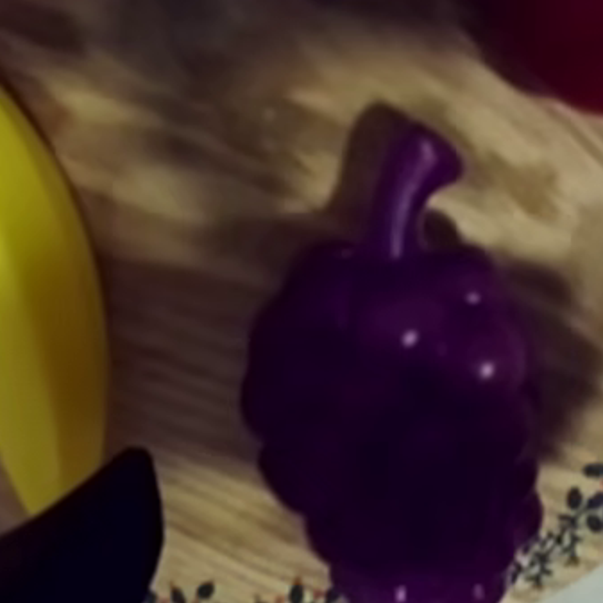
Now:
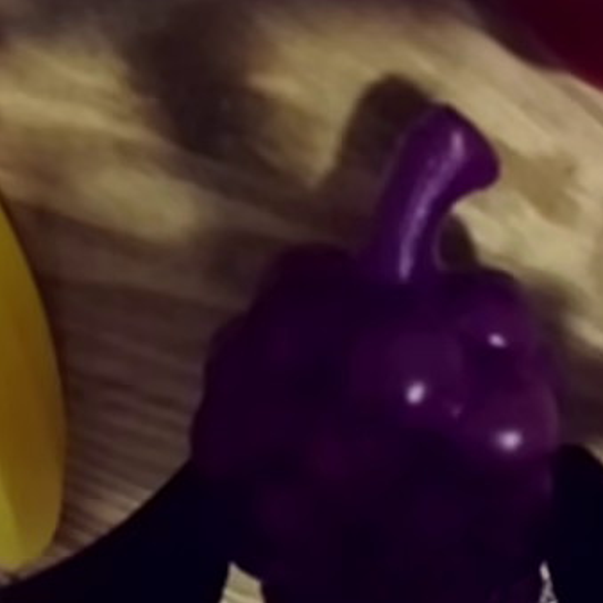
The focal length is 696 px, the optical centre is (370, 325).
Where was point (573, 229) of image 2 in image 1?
[553, 228]
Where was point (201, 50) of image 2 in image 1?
[252, 68]
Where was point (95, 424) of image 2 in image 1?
[134, 391]
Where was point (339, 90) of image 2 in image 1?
[364, 106]
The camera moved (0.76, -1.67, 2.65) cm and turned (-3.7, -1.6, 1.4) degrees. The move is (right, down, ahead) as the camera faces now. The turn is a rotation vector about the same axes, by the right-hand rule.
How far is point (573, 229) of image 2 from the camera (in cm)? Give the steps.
Match in image 1: (553, 228)
Lens distortion: too large to triangulate
Estimated depth ≈ 13.9 cm
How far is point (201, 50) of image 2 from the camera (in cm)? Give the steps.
Match in image 1: (252, 68)
Lens distortion: too large to triangulate
Estimated depth ≈ 12.3 cm
